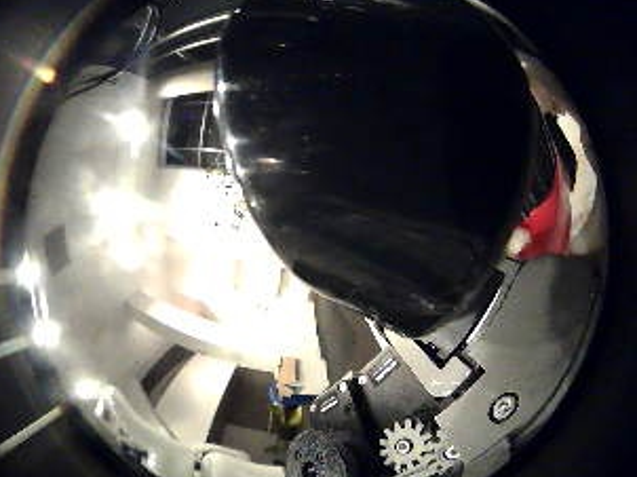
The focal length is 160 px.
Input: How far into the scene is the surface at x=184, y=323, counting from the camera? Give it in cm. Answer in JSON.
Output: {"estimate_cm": 224.0}
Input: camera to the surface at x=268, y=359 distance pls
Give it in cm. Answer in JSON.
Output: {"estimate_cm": 220.2}
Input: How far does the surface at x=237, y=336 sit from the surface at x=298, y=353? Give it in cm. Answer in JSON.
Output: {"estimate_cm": 115.7}
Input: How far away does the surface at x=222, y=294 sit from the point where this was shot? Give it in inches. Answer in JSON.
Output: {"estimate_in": 126.5}
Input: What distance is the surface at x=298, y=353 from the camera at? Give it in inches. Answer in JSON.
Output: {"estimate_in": 92.5}
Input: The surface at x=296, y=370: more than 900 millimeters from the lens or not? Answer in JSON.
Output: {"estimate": true}
